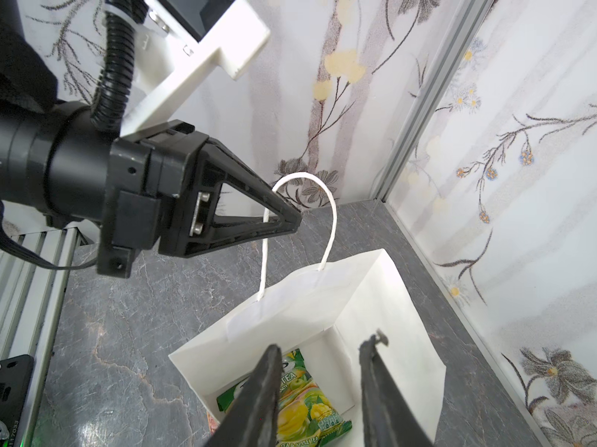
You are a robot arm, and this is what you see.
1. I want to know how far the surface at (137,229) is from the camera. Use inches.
5.0 inches
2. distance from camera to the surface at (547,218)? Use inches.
15.4 inches
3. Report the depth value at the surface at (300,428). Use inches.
13.1 inches
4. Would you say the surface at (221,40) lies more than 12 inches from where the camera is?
no
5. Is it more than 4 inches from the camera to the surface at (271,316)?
yes
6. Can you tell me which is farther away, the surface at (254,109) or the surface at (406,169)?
the surface at (406,169)
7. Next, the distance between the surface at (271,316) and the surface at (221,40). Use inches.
8.7 inches
